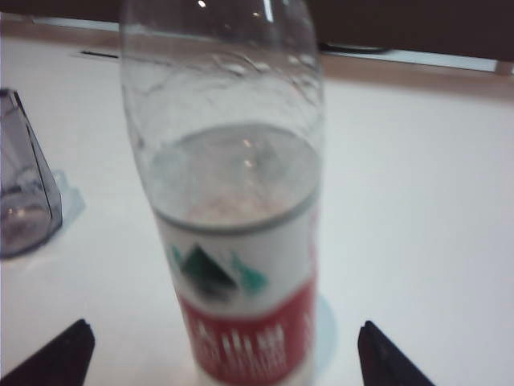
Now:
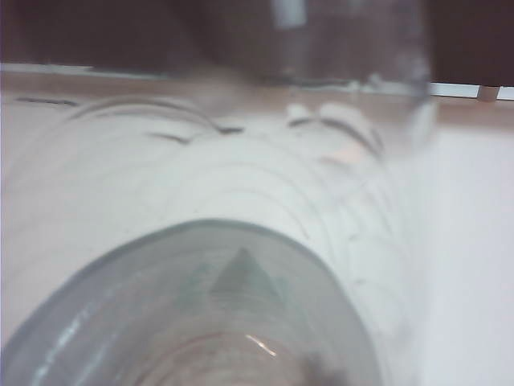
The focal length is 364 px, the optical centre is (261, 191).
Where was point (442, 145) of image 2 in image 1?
[451, 112]
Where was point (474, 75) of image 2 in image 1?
[493, 51]
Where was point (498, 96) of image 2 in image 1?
[512, 71]
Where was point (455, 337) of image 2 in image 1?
[422, 244]
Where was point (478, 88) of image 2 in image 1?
[495, 62]
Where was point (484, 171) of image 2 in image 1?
[482, 135]
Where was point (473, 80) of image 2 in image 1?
[492, 56]
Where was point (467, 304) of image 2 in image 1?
[437, 226]
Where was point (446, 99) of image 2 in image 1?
[467, 72]
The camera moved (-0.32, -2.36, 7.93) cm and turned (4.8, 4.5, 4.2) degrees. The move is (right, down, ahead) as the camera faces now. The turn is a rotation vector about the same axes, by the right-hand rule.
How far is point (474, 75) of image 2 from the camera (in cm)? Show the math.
Same point in image 1: (493, 51)
Lens distortion: small
With the camera's turn undone = (493, 51) rotated by (-4.8, -4.5, -4.2) degrees = (440, 76)
Parallax in x = 440 - 474 = -34 px
Pixels from centre = 440 - 261 = 179 px
Depth = (focal length * move right - pixels from centre * move ahead) / parallax = (364 * (-0.32) - 179 * 7.93) / (-34) = (-116.48 - 1419.47) / (-34) = -1535.95 / (-34) = 45.2 cm
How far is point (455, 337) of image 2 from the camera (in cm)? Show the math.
Same point in image 1: (422, 244)
Lens distortion: small
With the camera's turn undone = (422, 244) rotated by (-4.8, -4.5, -4.2) degrees = (395, 263)
Parallax in y = 263 - 337 = -74 px
Pixels from centre = 263 - 191 = 72 px
Depth = (focal length * move down - pixels from centre * move ahead) / parallax = (364 * (-2.36) - 72 * 7.93) / (-74) = (-859.04 - 570.96) / (-74) = -1430 / (-74) = 19.3 cm
